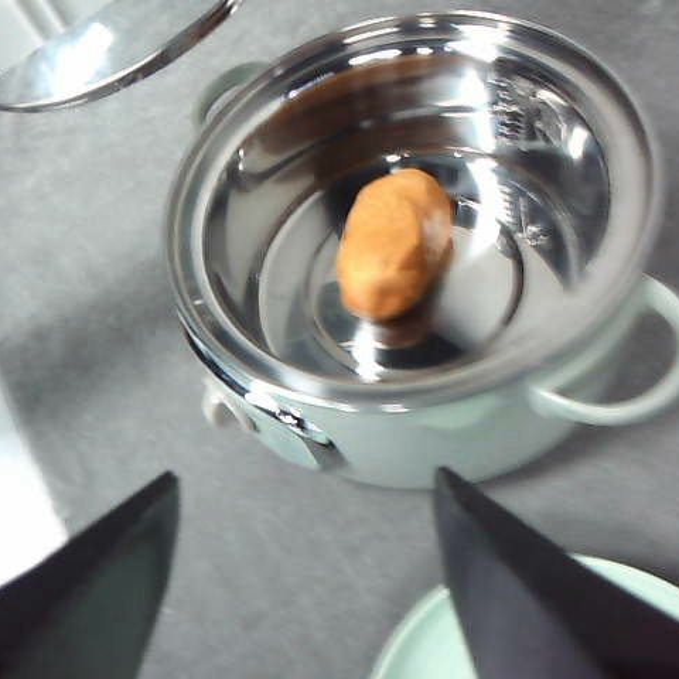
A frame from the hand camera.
Input: Actual length of the orange-brown potato, please. Report lengths in m. Return JSON.
Output: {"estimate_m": 0.088}
Input: Let me know the depth of the green plate. Report lengths in m. Return JSON.
Output: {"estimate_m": 0.326}
Input: I'd like to know the distance between the green plate at 425,650 and the orange-brown potato at 396,239. Report lengths in m. Return JSON.
Output: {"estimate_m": 0.210}
